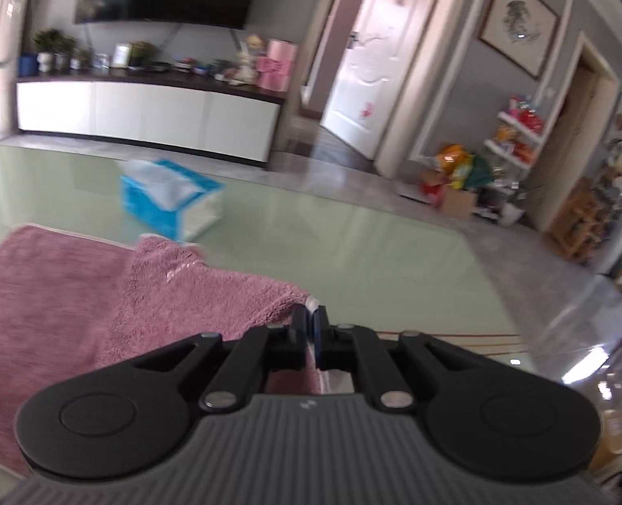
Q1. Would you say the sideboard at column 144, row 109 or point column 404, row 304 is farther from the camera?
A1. The sideboard at column 144, row 109 lies farther out.

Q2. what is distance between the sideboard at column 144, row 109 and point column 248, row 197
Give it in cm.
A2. Just about 136 cm.

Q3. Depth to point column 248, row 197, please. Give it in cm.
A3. Approximately 51 cm.

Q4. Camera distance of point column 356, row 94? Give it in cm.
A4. It's about 224 cm away.

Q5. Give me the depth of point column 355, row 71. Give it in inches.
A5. I'd estimate 86 in.

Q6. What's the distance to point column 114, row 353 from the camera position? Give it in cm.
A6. Close to 24 cm.

